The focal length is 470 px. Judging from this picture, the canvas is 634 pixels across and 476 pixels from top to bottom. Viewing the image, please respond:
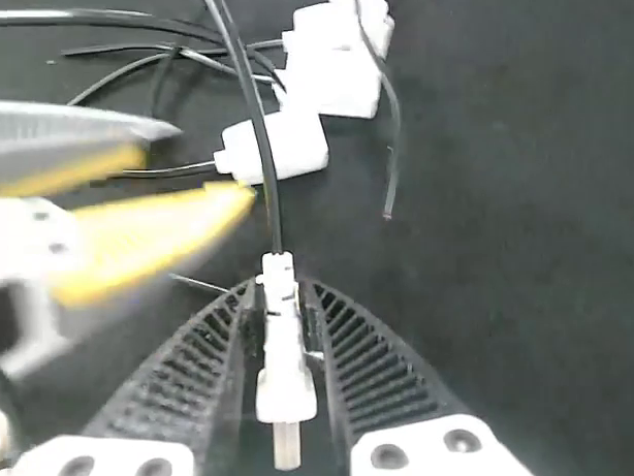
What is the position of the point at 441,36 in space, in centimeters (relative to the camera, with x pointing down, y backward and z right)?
(-11.8, -27.4, 7.3)

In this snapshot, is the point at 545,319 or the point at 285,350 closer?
the point at 285,350

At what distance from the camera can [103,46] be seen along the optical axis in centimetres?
27.6

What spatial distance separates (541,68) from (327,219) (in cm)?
15.0

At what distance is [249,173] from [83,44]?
140mm

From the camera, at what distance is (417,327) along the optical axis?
0.748ft

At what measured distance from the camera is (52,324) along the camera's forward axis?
0.115 m

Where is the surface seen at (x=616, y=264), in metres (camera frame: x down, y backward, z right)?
(0.013, -0.234, 0.148)

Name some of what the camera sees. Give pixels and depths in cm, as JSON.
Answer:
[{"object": "small white plug", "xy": [282, 377], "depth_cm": 11.9}]

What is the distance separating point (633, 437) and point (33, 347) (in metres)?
0.242

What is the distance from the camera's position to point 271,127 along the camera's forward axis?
236 mm

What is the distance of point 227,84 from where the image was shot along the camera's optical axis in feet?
0.880

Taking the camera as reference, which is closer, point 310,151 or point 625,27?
point 310,151

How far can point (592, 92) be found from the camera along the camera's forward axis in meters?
0.261

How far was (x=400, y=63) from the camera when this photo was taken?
26.9 cm

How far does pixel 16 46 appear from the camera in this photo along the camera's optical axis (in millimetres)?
282

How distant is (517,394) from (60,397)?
0.214m

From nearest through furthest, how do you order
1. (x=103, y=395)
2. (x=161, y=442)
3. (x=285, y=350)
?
(x=161, y=442), (x=285, y=350), (x=103, y=395)
